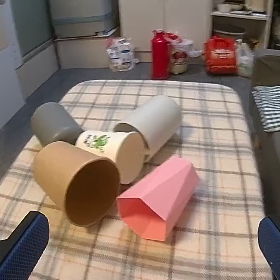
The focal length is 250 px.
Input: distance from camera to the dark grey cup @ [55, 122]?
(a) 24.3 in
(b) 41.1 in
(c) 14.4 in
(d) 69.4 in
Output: c
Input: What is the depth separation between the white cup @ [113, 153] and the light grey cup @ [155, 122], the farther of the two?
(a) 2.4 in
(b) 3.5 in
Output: a
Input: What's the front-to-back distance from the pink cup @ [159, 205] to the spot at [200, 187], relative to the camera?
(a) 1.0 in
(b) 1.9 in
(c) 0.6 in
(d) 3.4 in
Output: d
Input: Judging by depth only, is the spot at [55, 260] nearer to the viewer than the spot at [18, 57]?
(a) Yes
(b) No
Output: a
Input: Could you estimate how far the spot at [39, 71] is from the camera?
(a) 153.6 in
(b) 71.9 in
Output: b
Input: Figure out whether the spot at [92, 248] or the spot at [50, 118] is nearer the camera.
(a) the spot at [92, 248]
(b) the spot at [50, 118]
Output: a
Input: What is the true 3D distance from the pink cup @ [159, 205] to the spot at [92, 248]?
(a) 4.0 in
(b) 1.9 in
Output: a
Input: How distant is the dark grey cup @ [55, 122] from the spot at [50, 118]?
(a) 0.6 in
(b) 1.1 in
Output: a
